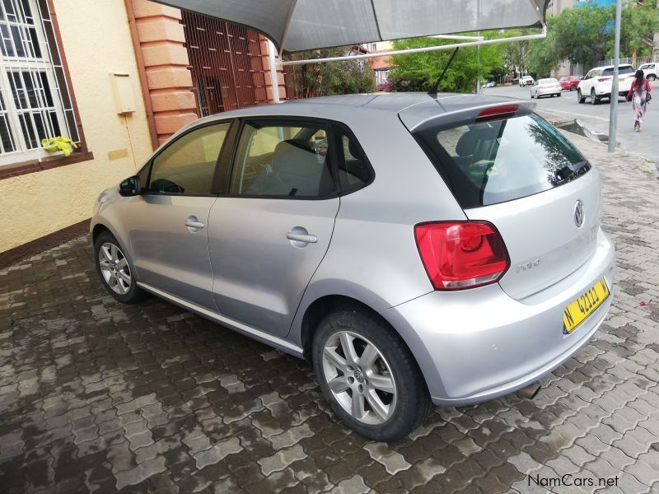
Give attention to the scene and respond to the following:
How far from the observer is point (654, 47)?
172 feet

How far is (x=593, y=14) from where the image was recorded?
5191cm

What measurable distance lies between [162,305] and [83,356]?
0.92 metres

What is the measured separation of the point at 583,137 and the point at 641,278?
1104 centimetres

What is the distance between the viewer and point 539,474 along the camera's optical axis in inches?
92.5

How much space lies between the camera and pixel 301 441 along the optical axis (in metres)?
2.67

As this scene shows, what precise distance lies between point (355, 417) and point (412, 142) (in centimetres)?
138

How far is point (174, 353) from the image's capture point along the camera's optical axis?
12.0 ft

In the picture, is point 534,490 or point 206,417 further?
point 206,417

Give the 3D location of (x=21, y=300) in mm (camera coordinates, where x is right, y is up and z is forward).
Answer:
(-2905, -502, 4938)

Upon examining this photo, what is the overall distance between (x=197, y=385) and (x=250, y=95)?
955 cm

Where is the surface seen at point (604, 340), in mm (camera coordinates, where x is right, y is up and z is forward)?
(1850, -630, 3521)

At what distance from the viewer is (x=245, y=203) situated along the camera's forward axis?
3014 millimetres

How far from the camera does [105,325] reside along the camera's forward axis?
4199 millimetres

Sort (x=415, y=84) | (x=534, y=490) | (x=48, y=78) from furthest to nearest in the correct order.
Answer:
(x=415, y=84), (x=48, y=78), (x=534, y=490)

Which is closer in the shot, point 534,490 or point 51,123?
point 534,490

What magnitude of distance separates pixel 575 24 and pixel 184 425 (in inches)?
2421

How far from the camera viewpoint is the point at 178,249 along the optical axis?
3.54 metres

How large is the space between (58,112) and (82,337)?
162 inches

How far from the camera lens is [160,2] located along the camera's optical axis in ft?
14.9

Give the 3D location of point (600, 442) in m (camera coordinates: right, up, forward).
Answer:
(1.31, -0.94, 2.53)

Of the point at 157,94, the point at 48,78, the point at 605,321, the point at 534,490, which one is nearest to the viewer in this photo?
the point at 534,490

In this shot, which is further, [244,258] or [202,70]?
[202,70]
